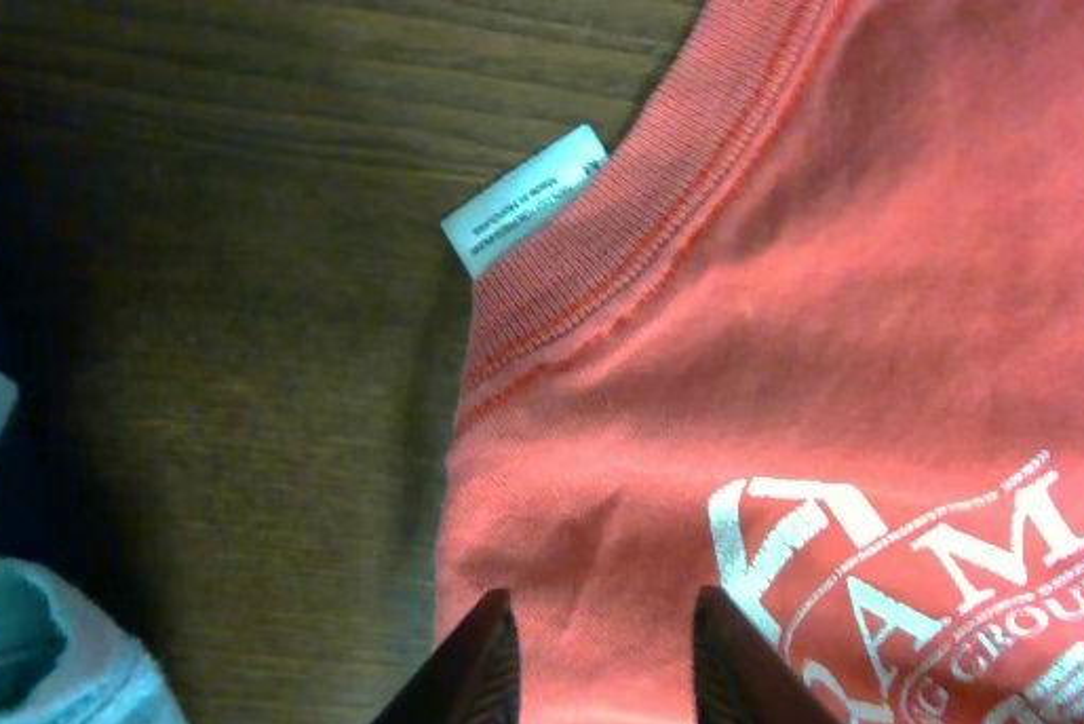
With x growing to the right, is centre_x minus the shirt at (947, 275)'s x greater than zero?
=> no
Suppose the right side of the image were blacked out. Would the part of the shirt at (947, 275) be hidden?
=> yes
